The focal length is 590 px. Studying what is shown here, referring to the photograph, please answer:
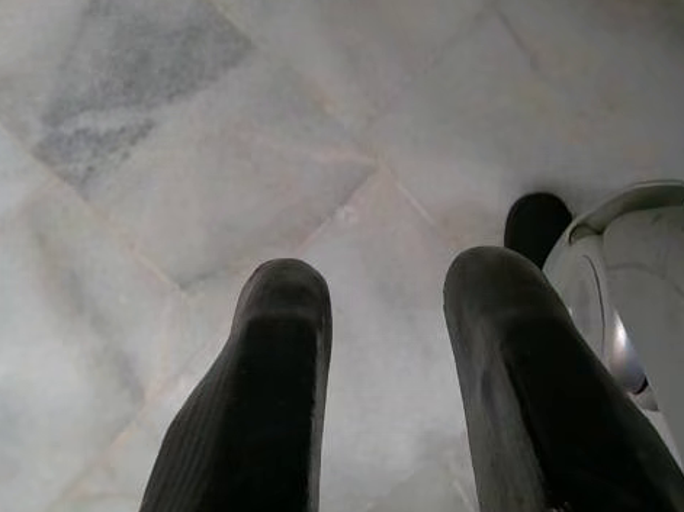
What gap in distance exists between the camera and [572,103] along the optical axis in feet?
1.951

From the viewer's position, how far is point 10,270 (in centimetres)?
65.8

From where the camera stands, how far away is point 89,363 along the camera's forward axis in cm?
66.2

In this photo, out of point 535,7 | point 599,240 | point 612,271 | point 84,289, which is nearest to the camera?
point 612,271

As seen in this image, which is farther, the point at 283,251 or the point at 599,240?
the point at 283,251

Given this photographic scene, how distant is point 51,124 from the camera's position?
63.7 centimetres

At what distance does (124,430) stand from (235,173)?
1.037 ft

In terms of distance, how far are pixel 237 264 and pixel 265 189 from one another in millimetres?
86

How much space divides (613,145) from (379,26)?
267mm

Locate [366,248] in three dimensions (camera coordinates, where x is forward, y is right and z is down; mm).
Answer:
(625, 26, -8)

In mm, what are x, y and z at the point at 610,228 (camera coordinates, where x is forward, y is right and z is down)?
(256, 117, -12)

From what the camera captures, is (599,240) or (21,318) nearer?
(599,240)

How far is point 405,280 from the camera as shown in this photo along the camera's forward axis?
625mm

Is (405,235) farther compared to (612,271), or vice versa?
(405,235)

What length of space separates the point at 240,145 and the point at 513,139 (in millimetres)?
283

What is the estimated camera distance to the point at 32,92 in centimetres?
63.5

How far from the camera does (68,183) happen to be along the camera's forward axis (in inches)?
25.29

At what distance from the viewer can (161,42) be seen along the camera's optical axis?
619 mm

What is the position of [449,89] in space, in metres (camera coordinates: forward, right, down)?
(0.602, 0.110, -0.171)

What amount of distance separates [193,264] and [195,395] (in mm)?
582

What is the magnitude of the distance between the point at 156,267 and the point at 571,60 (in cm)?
48.5

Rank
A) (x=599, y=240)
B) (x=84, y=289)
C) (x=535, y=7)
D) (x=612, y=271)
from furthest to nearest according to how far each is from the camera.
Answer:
1. (x=84, y=289)
2. (x=535, y=7)
3. (x=599, y=240)
4. (x=612, y=271)

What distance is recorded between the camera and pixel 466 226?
2.016ft
